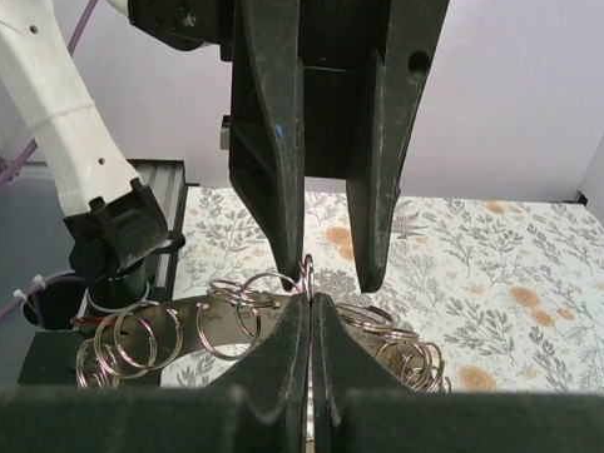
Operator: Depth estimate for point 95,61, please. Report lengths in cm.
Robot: 71.7
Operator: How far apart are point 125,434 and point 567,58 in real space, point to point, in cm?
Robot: 91.5
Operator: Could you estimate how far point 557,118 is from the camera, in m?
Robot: 0.845
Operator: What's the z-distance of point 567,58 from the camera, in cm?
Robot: 78.3
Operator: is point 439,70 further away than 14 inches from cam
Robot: yes
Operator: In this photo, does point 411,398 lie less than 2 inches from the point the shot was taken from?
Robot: yes
